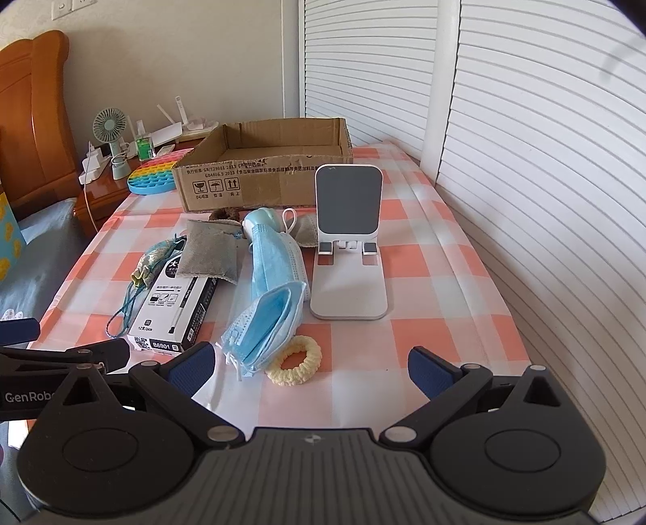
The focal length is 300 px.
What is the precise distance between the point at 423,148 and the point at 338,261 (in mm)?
353

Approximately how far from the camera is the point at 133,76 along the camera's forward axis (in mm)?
745

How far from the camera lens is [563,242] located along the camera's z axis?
306mm

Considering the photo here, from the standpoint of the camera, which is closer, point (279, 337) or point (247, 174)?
point (279, 337)

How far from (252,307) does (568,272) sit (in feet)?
1.363

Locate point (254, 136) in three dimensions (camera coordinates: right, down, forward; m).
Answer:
(-0.121, -0.297, 0.576)

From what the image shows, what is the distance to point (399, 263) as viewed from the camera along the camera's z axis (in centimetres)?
33.2

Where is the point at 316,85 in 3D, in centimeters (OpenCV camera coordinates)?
(1.8, -67.1, 90.1)

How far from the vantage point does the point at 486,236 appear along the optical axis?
0.447 meters

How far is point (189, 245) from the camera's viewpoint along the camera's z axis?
1.024 ft

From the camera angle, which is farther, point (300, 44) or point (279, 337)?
point (300, 44)

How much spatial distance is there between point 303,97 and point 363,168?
3.190 feet

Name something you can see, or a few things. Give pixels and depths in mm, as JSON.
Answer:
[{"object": "pale yellow scrunchie", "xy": [294, 360], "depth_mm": 245}, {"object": "folded blue face mask", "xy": [268, 323], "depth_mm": 241}, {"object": "white phone stand", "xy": [347, 258], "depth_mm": 333}]

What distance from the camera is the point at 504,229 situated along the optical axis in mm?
406

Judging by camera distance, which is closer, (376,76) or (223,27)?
(376,76)

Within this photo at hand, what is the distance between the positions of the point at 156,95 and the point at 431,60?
0.918m

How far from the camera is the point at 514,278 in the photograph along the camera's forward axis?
0.412 meters

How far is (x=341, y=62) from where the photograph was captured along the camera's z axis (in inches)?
28.23
